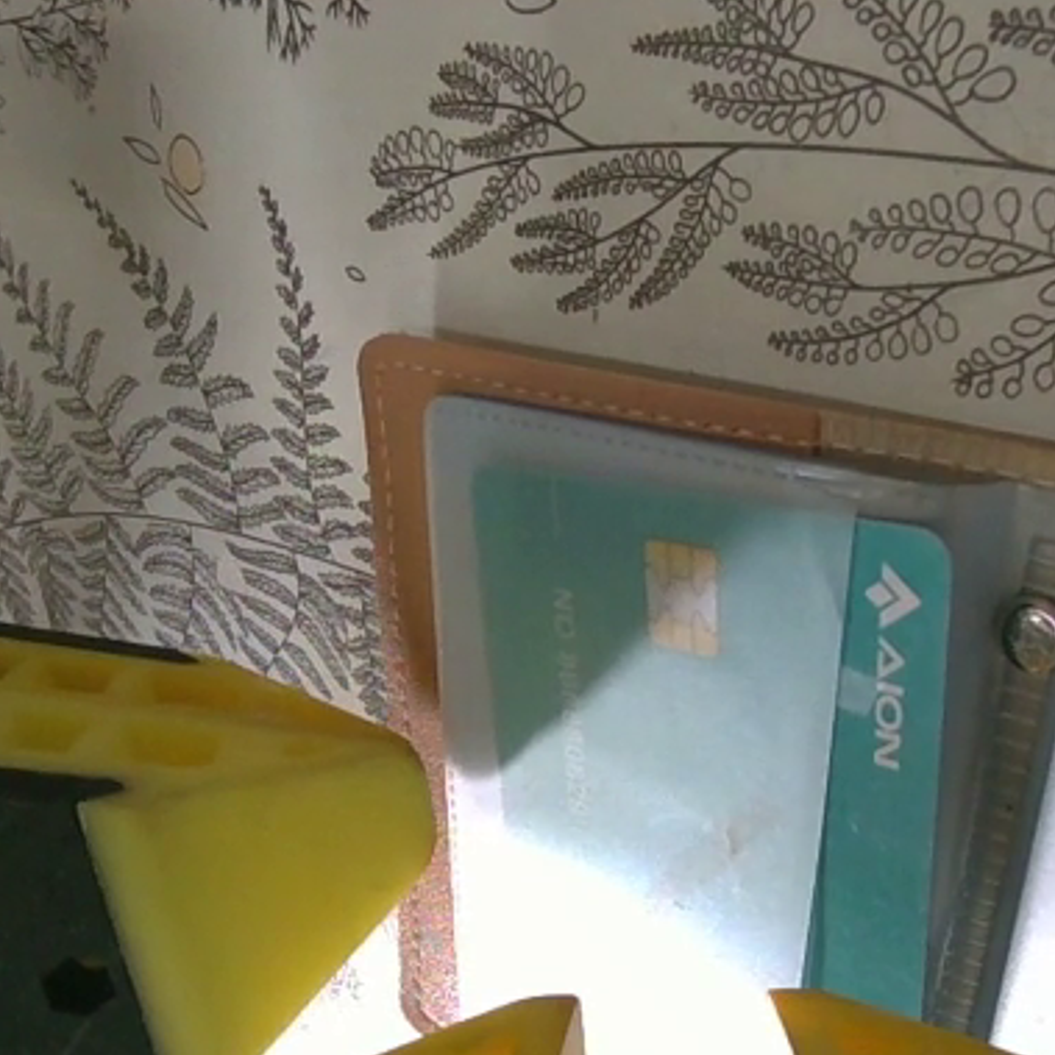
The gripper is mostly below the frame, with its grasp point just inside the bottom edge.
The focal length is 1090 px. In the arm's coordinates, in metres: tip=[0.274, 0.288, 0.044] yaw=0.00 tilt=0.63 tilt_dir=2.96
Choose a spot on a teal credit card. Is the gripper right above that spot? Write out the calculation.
Teal credit card: pixel (881, 833)
Going straight down, the gripper lands at: (814, 908)
Error right in the image ≈ 0.007 m
Error up in the image ≈ 0.011 m
Image right, in the arm's axes = (cos(yaw), sin(yaw)) = (cos(0.00), sin(0.00)) = (1.000, 0.000)
Image up, in the arm's axes = (-sin(yaw), cos(yaw)) = (0.000, 1.000)
Move = error right × image right + error up × image up = 0.007 × (1.000, 0.000) + 0.011 × (0.000, 1.000) = (0.007, 0.011) m
Goal = tip + move = (0.274, 0.288) + (0.007, 0.011) = (0.281, 0.299) m
Length of the move = √(0.007² + 0.011²) = 0.013 m
Lined up (within 0.02 m)? 0.013 < 0.02, so yes
